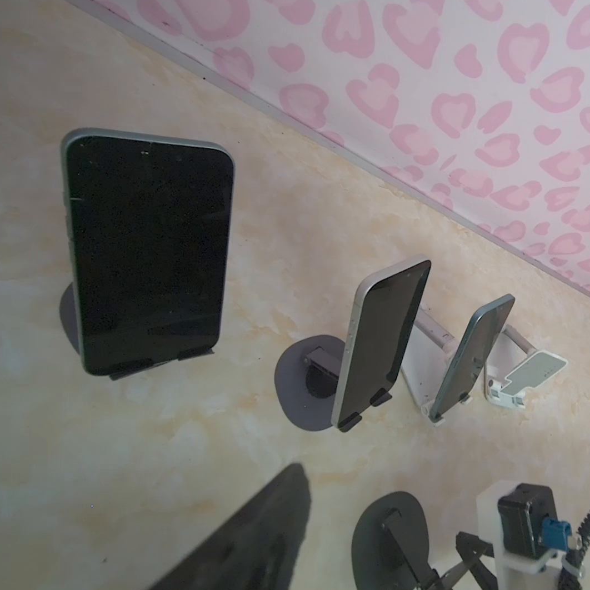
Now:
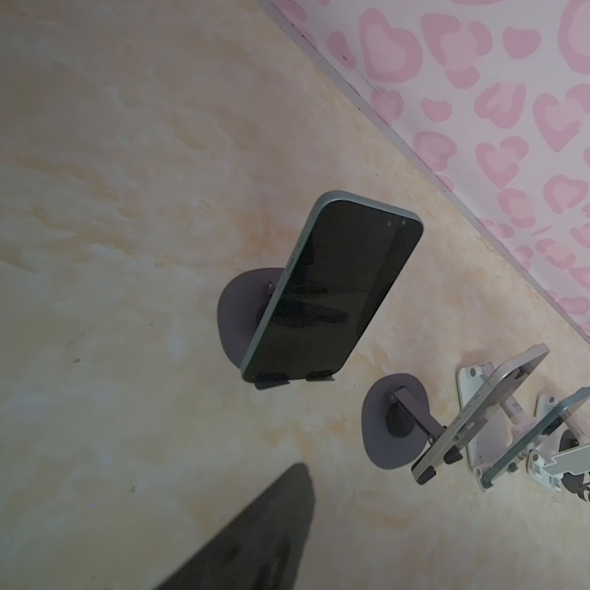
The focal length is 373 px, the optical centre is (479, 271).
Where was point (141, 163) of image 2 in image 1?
out of view
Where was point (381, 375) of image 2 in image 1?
[291, 342]
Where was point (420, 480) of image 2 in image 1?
[342, 428]
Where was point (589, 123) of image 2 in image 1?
[447, 26]
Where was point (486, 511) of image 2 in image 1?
[447, 445]
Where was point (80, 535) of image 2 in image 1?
out of view
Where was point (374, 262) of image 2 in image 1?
[185, 208]
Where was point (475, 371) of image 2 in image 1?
hidden
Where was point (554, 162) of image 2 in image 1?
[429, 81]
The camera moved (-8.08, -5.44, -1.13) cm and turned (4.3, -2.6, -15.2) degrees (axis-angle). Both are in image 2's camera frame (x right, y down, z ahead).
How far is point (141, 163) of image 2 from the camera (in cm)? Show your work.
Match in image 1: out of view, so can't triangulate
Estimated depth ≈ 26.7 cm
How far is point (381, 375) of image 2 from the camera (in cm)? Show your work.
Match in image 1: (291, 342)
Lens distortion: small, but non-square pixels can throw off triangulation
Estimated depth ≈ 37.4 cm
